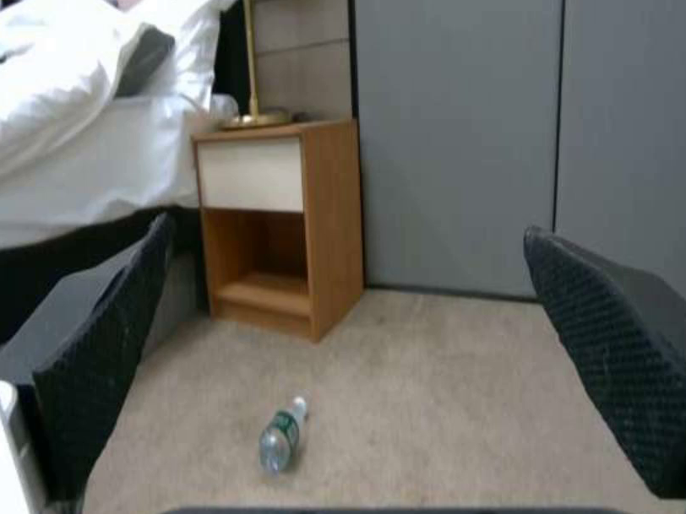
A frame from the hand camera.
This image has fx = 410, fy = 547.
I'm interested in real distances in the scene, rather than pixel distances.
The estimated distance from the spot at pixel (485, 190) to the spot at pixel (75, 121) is 104 cm.
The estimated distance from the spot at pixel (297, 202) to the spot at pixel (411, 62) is 48 cm.
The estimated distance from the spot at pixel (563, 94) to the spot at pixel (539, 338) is 48 cm.
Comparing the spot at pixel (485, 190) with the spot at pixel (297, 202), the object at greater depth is the spot at pixel (485, 190).
